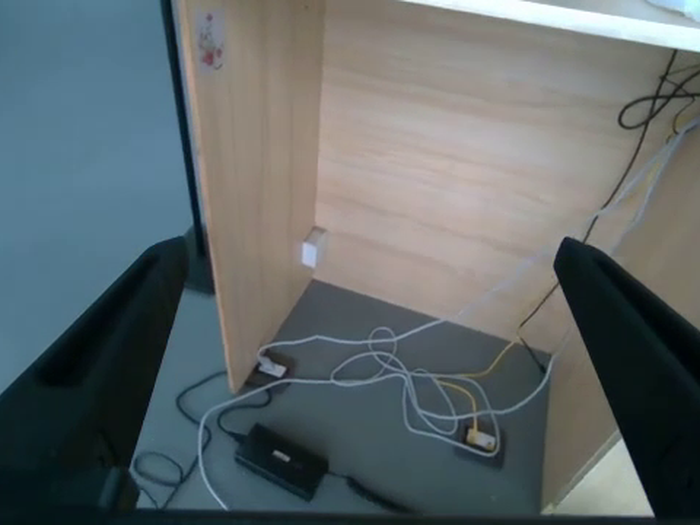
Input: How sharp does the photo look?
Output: It looks a bit soft and blurry, so fine details are hard to make out.
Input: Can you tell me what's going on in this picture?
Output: Between two dark gripper fingers, the camera looks under a desk with wooden panels, where tangled cables and a black power adapter lie on a grey floor.
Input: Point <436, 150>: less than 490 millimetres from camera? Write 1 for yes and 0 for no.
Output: 0
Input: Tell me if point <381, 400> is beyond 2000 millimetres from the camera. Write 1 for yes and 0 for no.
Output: 0
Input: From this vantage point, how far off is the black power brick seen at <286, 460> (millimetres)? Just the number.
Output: 1081
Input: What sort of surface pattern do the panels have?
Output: They have a light wood-grain pattern.
